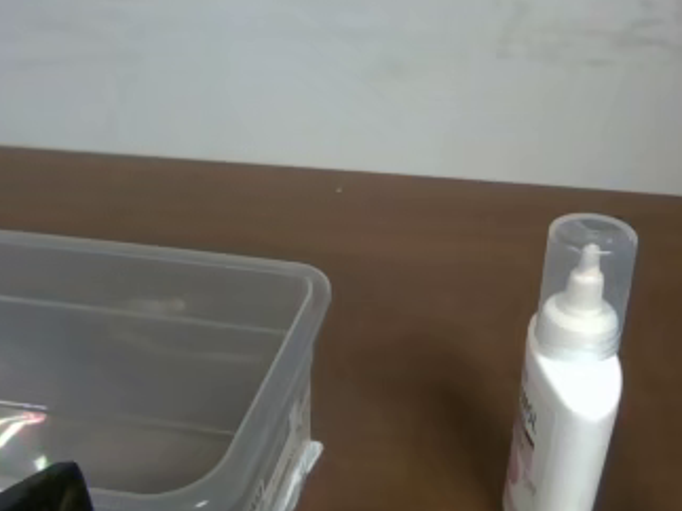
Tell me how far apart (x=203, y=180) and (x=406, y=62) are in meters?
0.21

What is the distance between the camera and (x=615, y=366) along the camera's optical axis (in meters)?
0.23

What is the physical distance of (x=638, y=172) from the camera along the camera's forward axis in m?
0.59

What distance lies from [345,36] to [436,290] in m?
0.25

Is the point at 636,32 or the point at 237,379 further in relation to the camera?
the point at 636,32

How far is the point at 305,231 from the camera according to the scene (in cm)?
54.0

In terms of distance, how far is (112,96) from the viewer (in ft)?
2.15

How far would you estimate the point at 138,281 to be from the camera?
30.9cm

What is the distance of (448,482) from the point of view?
315 millimetres

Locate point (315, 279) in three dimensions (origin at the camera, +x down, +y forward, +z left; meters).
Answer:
(0.010, 0.285, 0.009)

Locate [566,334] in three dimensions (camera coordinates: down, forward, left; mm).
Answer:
(27, 229, -78)

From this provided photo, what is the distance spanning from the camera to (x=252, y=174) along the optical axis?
0.64 m

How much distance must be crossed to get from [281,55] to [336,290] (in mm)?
246

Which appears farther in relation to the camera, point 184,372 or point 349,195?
point 349,195

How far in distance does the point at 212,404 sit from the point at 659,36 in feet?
1.47

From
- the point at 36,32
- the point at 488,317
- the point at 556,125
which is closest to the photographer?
the point at 488,317

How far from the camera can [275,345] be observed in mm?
308

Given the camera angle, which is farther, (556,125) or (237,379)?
(556,125)

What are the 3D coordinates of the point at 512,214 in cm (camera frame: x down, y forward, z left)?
(-3.5, 56.2, -14.4)

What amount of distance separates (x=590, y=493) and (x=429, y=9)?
426 mm

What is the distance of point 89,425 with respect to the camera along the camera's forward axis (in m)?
0.35

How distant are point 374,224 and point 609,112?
0.746ft

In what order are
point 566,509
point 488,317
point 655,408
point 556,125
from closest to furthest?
point 566,509 < point 655,408 < point 488,317 < point 556,125
